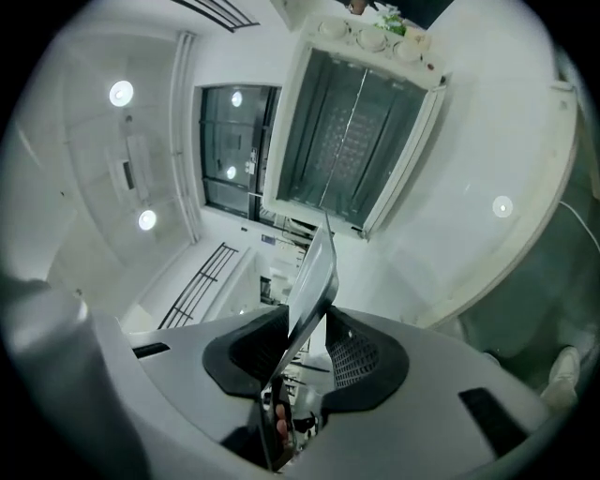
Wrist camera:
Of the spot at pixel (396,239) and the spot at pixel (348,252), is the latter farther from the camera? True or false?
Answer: true
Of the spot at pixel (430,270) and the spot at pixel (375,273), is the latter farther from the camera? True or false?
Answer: true
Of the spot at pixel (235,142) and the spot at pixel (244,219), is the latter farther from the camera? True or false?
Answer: true
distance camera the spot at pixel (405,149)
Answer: 19 centimeters
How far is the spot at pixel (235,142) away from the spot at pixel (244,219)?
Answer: 205 centimeters
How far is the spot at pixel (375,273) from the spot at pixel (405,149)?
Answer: 24 centimeters
